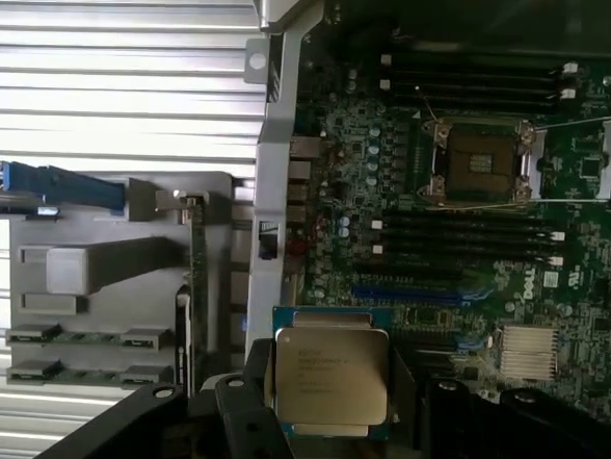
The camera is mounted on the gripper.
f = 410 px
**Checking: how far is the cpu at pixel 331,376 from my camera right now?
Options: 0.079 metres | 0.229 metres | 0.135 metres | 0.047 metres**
0.135 metres

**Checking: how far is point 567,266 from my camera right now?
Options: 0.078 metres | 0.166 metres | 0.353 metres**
0.353 metres

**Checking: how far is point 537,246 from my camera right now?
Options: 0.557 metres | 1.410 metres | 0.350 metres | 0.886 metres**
0.350 metres

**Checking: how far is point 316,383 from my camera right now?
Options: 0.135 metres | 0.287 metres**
0.135 metres

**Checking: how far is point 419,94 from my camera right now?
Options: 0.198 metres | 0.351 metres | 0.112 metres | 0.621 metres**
0.351 metres

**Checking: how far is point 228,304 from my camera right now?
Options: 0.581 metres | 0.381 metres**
0.381 metres

